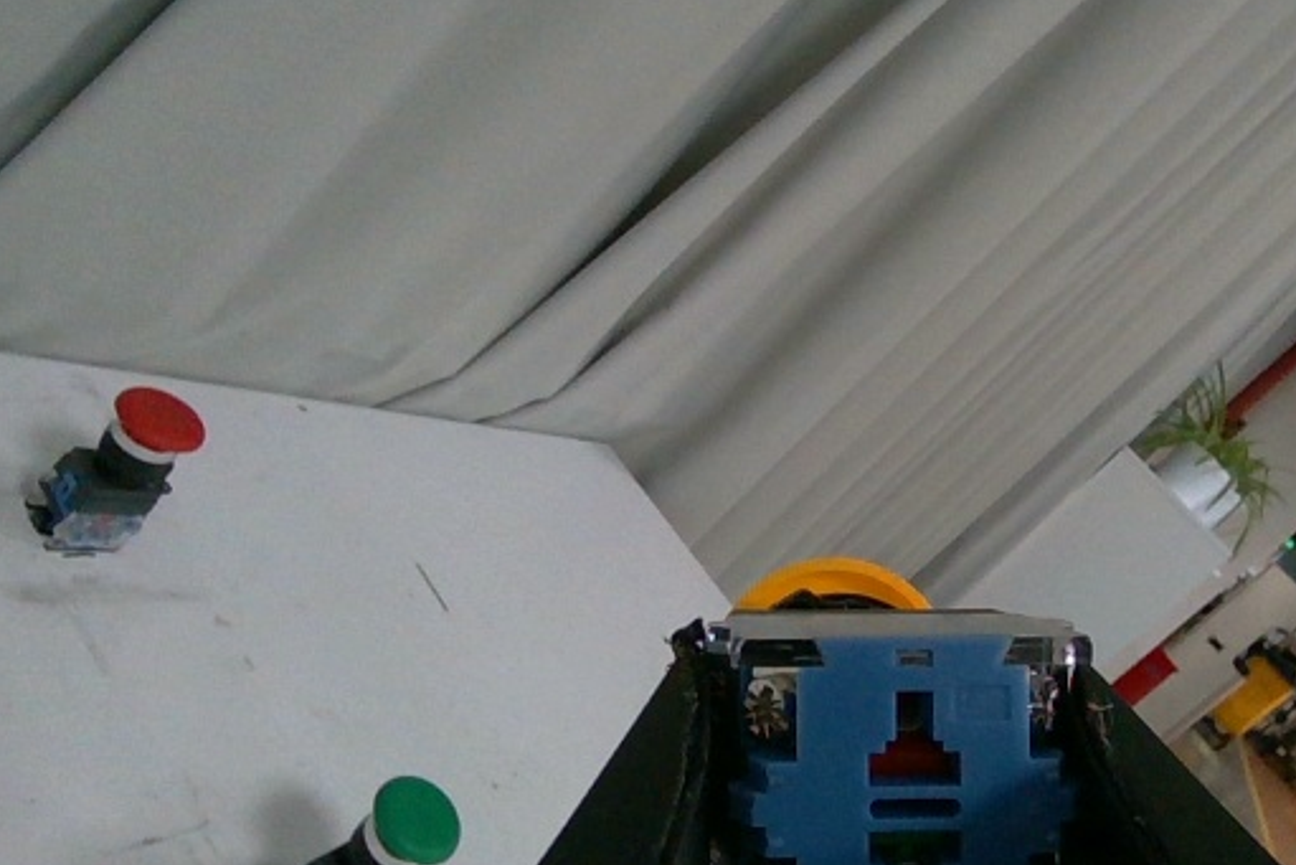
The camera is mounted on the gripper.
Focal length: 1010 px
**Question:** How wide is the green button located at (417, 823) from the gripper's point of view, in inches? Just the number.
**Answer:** 1.3

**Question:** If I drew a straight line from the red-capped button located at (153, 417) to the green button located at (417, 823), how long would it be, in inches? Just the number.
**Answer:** 8.5

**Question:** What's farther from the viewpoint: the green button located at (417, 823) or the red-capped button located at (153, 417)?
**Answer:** red-capped button

